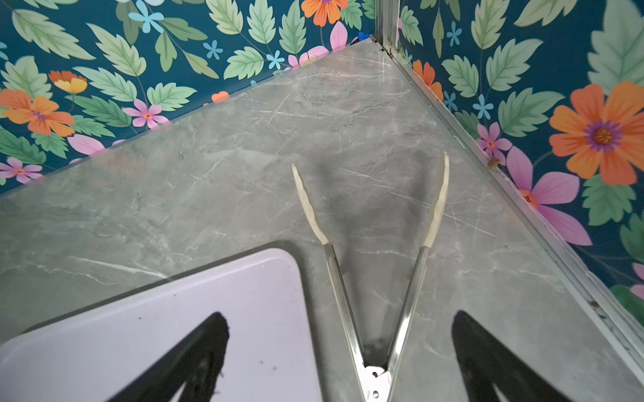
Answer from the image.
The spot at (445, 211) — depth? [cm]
Looks like 25.8 centimeters.
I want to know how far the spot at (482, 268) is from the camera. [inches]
Roughly 9.0 inches from the viewpoint.
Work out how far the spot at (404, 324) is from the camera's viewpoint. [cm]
I'd say 20.7 centimeters.
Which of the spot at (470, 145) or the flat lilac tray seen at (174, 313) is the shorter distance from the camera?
That's the flat lilac tray seen at (174, 313).
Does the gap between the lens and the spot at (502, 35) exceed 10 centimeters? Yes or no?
Yes
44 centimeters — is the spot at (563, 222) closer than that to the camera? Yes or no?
Yes
